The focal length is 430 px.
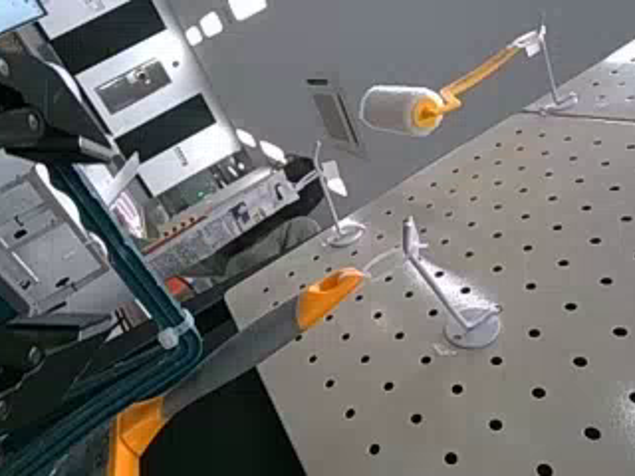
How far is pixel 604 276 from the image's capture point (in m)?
0.28

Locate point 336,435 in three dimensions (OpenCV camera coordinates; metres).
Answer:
(0.011, 0.117, 0.255)

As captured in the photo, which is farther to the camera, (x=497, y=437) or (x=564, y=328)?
(x=564, y=328)

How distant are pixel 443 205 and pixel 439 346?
171 millimetres

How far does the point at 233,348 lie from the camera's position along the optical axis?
0.22 metres

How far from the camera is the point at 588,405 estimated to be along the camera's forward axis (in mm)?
217

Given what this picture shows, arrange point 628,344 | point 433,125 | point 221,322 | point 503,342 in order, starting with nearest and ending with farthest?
point 628,344
point 503,342
point 433,125
point 221,322

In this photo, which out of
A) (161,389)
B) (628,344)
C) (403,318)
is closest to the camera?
(161,389)

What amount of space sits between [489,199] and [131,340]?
0.41 metres

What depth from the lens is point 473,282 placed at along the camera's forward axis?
0.31 m

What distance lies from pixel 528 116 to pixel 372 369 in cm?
36.7

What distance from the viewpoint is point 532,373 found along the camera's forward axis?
241 mm

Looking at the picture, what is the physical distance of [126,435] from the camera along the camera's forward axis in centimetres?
19.9

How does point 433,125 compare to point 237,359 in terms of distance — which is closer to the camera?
point 237,359

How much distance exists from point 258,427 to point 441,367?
0.15 meters

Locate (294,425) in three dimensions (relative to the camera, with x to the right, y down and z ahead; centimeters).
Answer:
(-1.5, 11.9, 27.2)

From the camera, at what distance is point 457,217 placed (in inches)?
15.25

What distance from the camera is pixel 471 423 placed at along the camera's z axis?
0.758ft

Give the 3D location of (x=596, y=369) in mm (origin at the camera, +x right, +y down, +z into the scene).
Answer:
(143, 68, 230)

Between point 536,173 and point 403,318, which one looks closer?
point 403,318

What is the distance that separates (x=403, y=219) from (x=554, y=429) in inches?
9.24

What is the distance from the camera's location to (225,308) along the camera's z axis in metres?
0.45

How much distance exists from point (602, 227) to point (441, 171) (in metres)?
0.18
